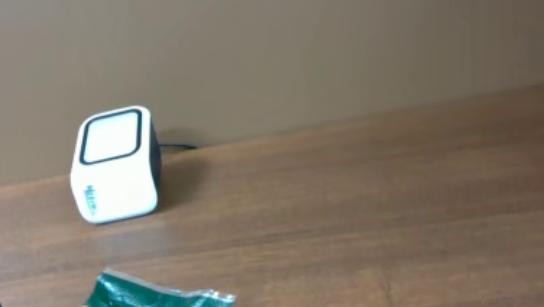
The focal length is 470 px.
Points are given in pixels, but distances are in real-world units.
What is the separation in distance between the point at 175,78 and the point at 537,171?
0.41m

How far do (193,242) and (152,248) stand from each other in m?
0.04

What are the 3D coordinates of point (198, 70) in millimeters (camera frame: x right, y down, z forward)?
(-93, -105, 590)

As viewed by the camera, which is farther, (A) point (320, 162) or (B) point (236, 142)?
(B) point (236, 142)

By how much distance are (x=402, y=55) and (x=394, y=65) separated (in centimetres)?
1.5

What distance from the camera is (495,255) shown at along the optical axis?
0.36 meters

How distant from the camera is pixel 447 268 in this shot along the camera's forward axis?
0.35 meters

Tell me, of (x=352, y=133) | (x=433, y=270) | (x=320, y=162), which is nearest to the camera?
(x=433, y=270)

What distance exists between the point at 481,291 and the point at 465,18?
361 millimetres

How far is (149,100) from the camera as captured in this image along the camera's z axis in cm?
60.6

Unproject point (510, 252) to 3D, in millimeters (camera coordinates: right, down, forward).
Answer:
(174, 73, 358)

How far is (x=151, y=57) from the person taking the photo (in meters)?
0.58

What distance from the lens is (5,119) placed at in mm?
611

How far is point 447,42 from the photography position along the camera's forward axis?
1.922 feet

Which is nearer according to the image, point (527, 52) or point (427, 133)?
point (427, 133)

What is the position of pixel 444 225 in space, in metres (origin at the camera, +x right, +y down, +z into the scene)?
(0.142, 0.059, 0.401)

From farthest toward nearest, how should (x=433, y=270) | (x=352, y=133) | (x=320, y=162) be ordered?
(x=352, y=133) > (x=320, y=162) > (x=433, y=270)

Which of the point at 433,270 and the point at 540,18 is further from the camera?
the point at 540,18

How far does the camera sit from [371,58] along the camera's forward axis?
1.941 feet

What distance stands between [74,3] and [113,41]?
0.06 meters

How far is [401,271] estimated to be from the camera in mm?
360

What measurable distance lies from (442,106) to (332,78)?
0.468 ft

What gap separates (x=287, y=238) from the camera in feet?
1.38
